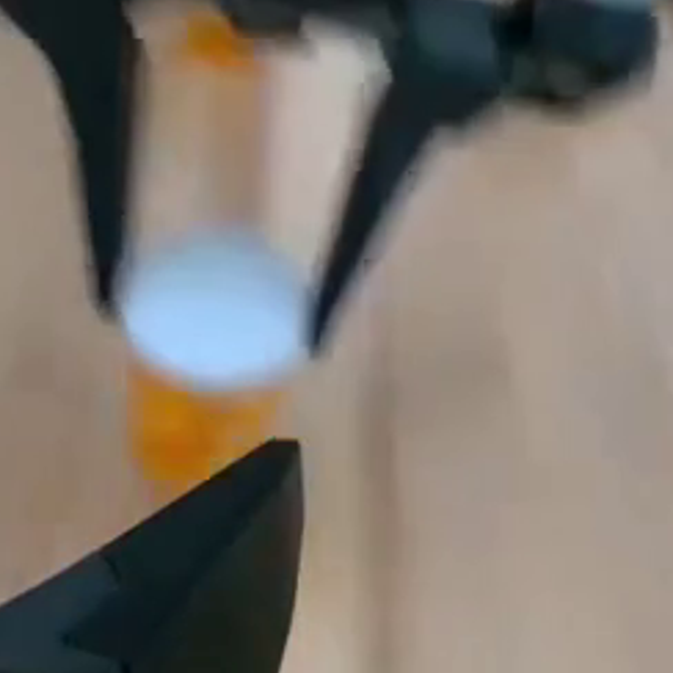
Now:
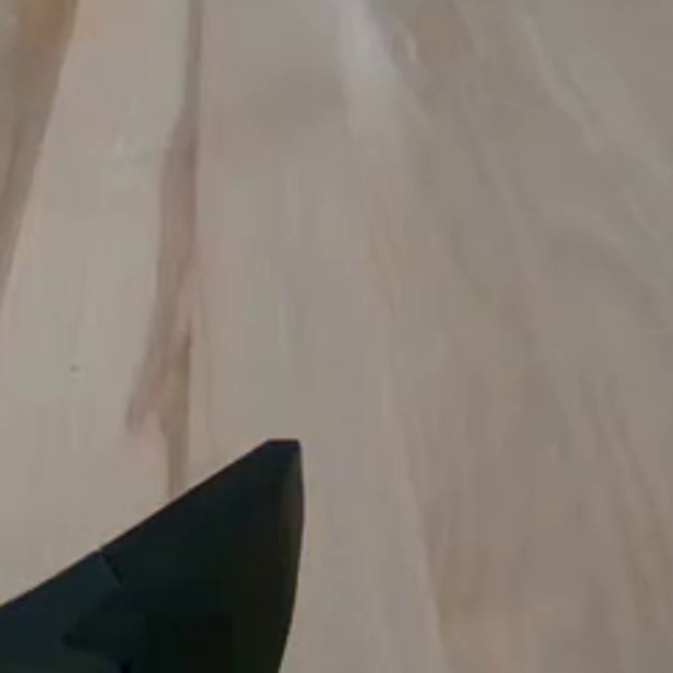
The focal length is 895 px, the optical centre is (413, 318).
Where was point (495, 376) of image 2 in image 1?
out of view
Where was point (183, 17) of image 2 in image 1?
hidden
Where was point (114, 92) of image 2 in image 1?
hidden
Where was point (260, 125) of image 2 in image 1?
[441, 383]
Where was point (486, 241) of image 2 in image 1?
[629, 563]
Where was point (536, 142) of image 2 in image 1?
[668, 455]
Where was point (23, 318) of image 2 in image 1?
hidden
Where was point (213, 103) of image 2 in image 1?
[399, 345]
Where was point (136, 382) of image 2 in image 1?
[354, 667]
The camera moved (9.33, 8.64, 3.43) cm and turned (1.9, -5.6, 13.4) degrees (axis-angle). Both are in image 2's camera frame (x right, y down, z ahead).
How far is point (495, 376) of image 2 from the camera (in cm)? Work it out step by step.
Same point in image 1: out of view, so can't triangulate
Depth ≈ 20.4 cm
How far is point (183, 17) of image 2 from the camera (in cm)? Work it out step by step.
Same point in image 1: hidden, so can't triangulate
Depth ≈ 32.6 cm
